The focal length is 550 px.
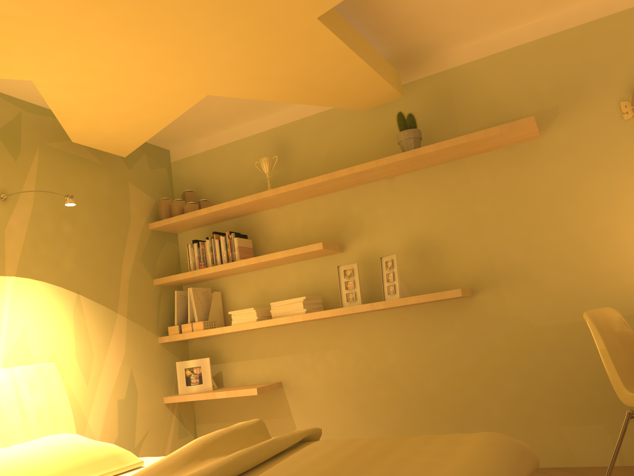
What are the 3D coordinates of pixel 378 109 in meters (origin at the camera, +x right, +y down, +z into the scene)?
(0.39, -0.82, 3.50)

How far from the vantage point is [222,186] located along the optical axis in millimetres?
4006

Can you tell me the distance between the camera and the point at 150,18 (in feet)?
7.13

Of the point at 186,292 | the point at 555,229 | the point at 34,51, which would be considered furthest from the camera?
the point at 186,292

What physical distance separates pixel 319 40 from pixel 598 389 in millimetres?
2218

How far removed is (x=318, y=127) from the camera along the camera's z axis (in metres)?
3.69

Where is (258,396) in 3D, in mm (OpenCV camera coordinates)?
(-395, 1067, 3704)

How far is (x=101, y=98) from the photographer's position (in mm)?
2773

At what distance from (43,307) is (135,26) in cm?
167

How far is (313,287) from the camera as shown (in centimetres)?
359

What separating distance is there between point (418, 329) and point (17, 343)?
7.21 ft

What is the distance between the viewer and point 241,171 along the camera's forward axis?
12.9ft

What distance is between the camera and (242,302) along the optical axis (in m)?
3.83

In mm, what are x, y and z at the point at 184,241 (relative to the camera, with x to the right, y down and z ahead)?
(-997, 26, 4123)

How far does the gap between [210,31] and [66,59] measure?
25.4 inches

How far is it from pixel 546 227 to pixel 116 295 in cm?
262

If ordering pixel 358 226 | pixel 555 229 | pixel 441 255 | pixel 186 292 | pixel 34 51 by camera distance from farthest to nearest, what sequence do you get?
1. pixel 186 292
2. pixel 358 226
3. pixel 441 255
4. pixel 555 229
5. pixel 34 51

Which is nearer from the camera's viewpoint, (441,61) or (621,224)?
(621,224)

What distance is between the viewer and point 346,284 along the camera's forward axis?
10.9ft

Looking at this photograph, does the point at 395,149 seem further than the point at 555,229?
Yes

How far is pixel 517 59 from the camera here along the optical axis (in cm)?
314

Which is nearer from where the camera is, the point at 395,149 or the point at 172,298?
the point at 395,149

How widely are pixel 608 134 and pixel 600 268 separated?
27.8 inches
